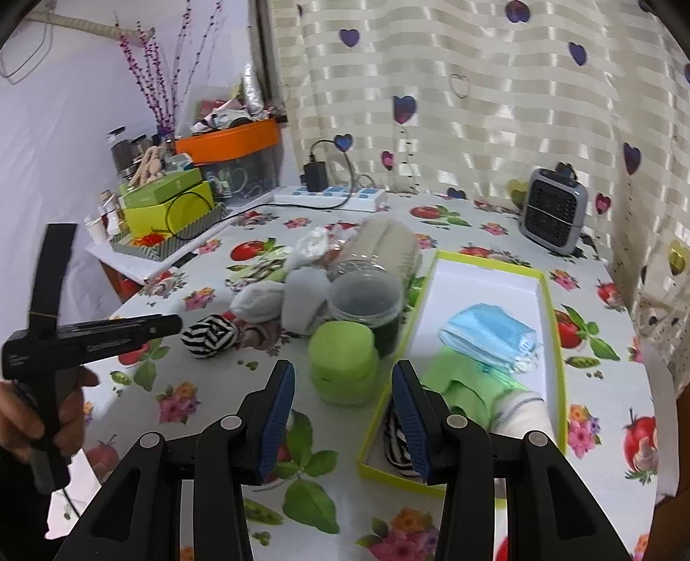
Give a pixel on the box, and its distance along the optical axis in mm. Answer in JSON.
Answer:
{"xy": [549, 320], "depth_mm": 249}

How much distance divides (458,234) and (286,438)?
418 mm

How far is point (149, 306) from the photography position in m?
0.38

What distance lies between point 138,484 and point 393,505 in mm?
179

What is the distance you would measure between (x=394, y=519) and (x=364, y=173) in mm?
682

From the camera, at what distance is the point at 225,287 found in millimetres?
395

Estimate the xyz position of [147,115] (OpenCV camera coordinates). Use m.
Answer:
(-0.841, -0.730, 0.835)

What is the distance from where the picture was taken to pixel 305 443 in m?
0.20

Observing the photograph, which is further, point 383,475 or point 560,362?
point 560,362

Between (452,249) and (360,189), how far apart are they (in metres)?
0.28

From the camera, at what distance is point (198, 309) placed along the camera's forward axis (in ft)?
1.17

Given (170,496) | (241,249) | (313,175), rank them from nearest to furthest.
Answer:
(170,496) < (241,249) < (313,175)

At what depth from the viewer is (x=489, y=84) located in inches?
15.97

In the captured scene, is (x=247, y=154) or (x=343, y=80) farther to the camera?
(x=247, y=154)

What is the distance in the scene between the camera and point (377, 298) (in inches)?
9.88

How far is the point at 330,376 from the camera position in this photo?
7.87 inches

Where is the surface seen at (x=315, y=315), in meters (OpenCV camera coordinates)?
(-0.030, 0.036, 0.286)

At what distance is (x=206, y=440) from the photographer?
63 millimetres
